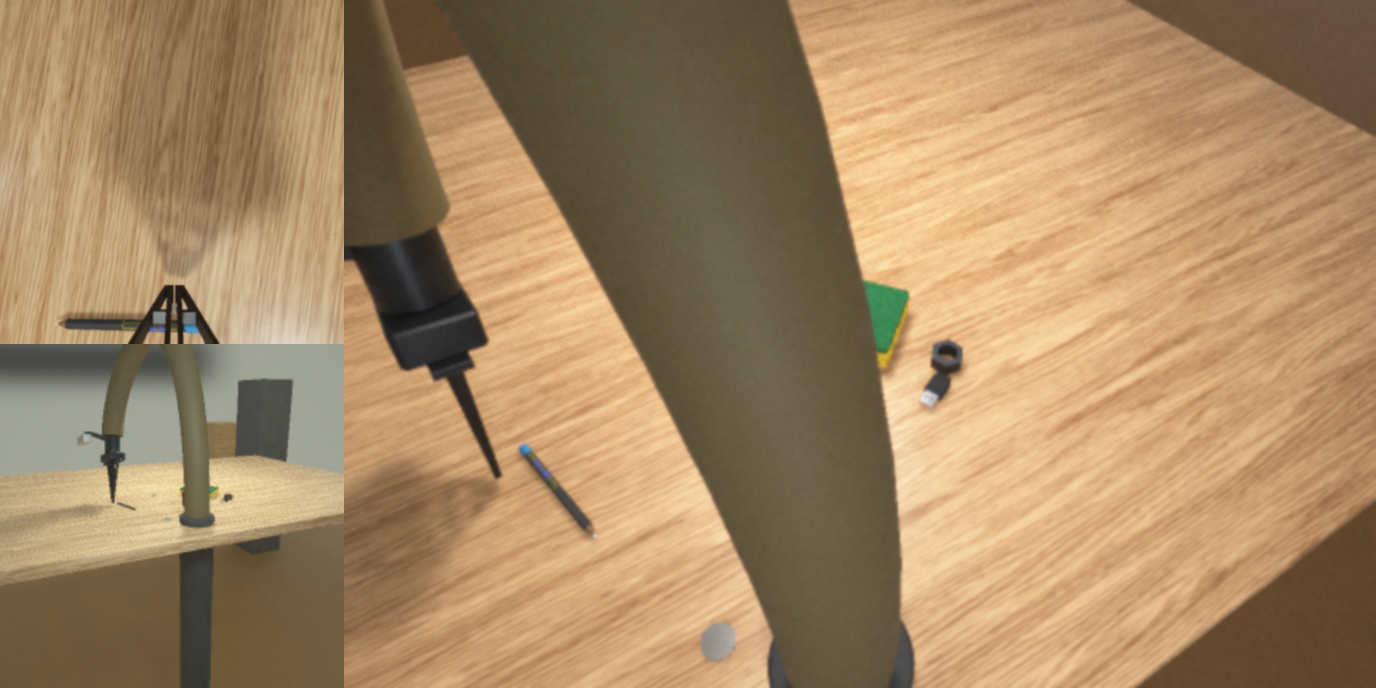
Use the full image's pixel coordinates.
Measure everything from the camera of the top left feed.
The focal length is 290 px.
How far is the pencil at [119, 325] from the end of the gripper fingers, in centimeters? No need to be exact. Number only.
5
